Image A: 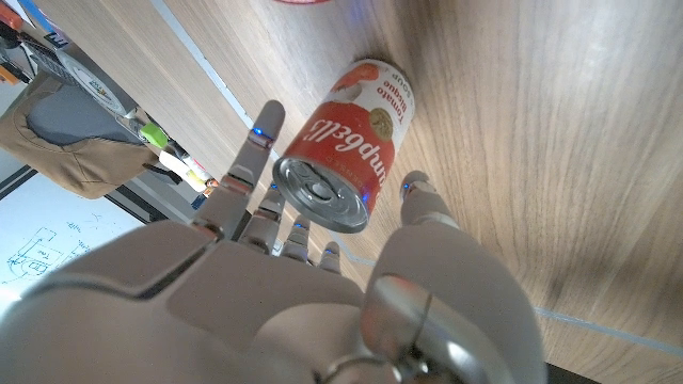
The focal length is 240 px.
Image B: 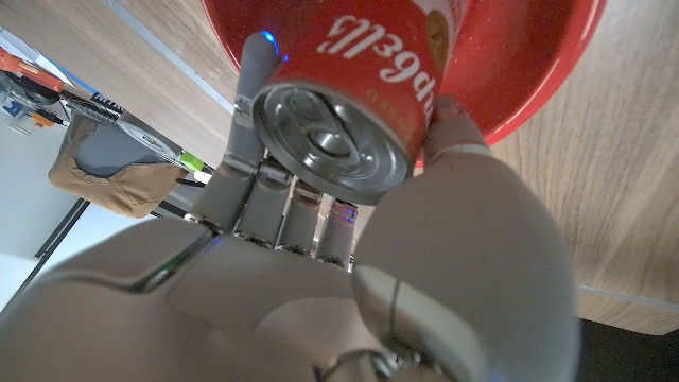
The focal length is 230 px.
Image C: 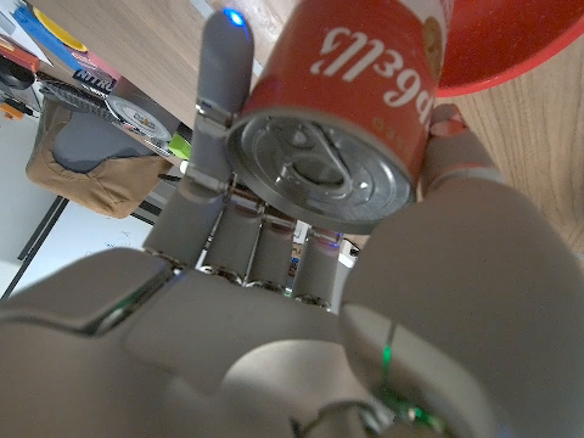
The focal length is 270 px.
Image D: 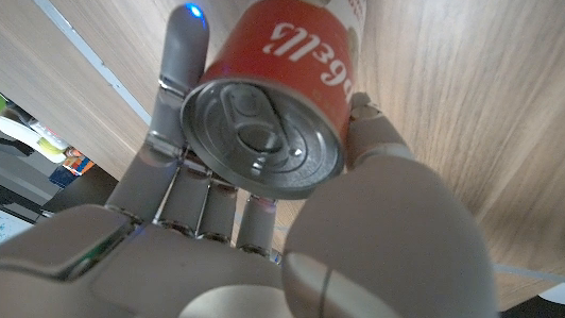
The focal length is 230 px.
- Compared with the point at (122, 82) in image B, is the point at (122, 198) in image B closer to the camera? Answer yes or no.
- No.
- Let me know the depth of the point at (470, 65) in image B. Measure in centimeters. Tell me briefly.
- I'd estimate 13.5 centimeters.
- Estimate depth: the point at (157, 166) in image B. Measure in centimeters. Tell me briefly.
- Around 136.2 centimeters.
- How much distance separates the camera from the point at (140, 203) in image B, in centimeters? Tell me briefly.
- Roughly 133.8 centimeters from the viewpoint.
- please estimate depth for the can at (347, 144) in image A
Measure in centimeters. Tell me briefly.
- About 13.1 centimeters from the camera.
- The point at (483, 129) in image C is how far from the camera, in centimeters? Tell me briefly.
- Roughly 26.1 centimeters.
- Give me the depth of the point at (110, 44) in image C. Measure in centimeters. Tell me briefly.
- Around 40.2 centimeters.
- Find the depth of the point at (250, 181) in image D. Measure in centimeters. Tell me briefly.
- Maybe 11.0 centimeters.
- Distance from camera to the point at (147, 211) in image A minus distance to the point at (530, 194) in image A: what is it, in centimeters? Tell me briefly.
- By about 144.5 centimeters.
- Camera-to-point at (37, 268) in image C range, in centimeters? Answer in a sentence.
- The point at (37, 268) in image C sits about 154.0 centimeters away.
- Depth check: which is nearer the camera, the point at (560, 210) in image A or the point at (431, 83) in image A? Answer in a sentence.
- The closer one is the point at (431, 83) in image A.
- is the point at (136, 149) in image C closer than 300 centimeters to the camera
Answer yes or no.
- Yes.
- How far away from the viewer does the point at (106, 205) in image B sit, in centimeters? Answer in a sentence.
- The point at (106, 205) in image B sits about 127.1 centimeters away.
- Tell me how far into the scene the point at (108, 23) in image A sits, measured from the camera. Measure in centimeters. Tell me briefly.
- It's 28.3 centimeters away.
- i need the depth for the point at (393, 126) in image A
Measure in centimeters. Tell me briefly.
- Roughly 15.2 centimeters.
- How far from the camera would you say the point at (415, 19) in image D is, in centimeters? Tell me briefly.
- Close to 14.3 centimeters.
